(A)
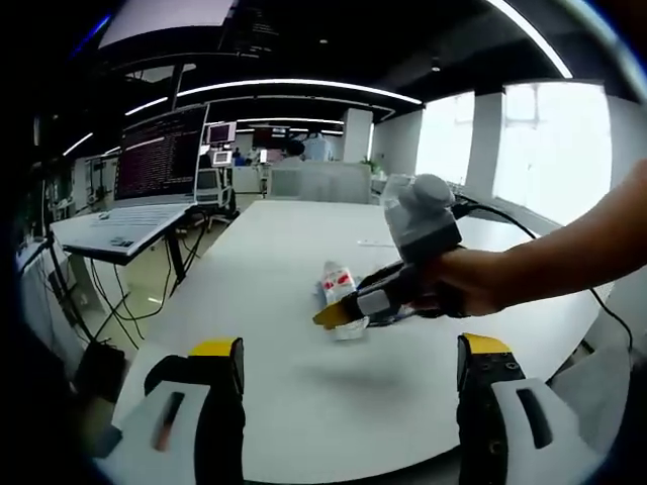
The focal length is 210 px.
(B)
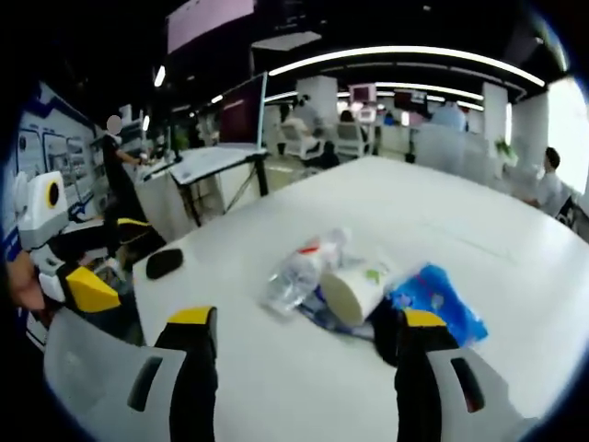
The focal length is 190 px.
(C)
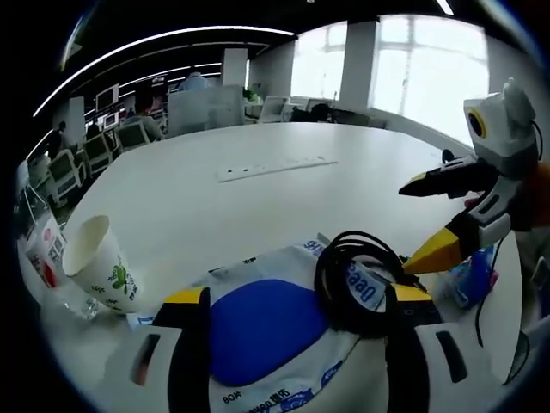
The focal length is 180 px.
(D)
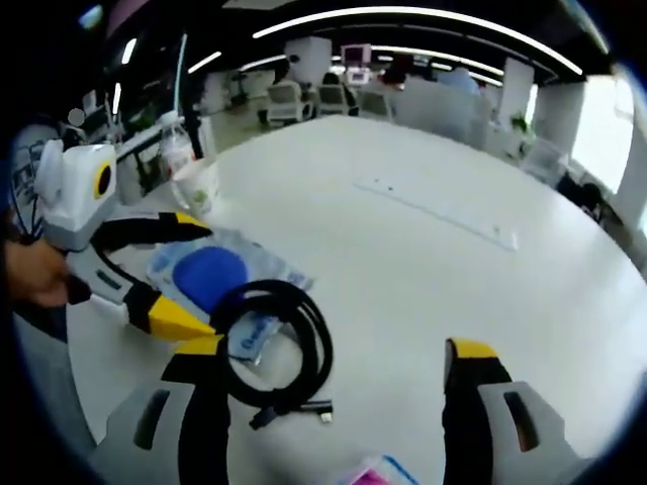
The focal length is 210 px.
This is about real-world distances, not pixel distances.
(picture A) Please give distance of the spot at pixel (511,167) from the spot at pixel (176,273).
337.4 centimetres
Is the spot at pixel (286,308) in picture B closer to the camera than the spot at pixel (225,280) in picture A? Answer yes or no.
yes
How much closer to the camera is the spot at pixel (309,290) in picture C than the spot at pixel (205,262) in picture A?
31.1 centimetres
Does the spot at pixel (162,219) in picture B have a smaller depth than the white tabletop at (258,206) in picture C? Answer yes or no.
no
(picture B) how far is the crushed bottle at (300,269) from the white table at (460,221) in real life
45.6 centimetres
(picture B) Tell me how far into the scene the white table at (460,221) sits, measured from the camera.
40.3 centimetres
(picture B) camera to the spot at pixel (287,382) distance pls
16.4 centimetres
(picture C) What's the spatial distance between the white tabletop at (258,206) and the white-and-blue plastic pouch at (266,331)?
18.0 centimetres
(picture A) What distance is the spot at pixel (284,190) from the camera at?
131.1 centimetres
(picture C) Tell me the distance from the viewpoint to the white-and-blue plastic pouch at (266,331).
11.4 centimetres
